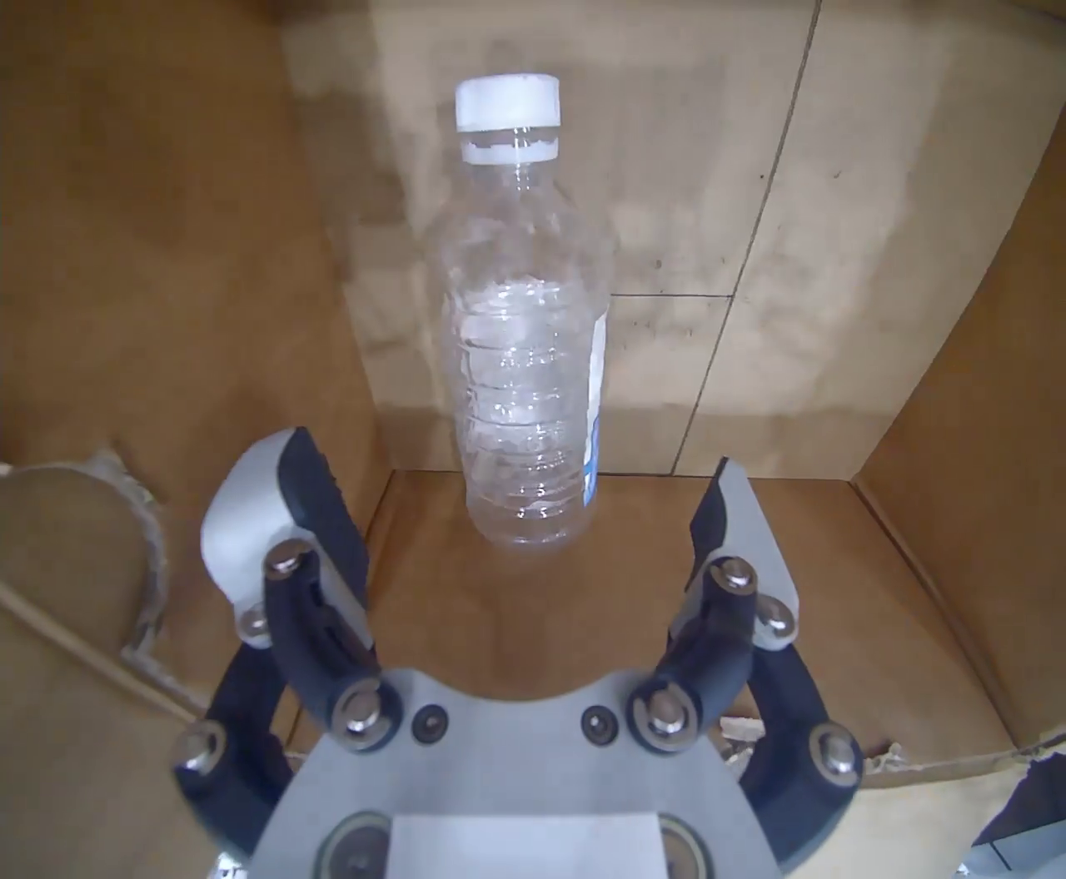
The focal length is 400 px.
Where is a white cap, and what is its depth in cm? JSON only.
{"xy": [505, 101], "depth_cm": 10.3}
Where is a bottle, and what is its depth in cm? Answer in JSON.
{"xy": [523, 273], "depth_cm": 12.4}
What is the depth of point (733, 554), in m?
0.092
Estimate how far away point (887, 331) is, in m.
0.181
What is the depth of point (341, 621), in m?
0.080
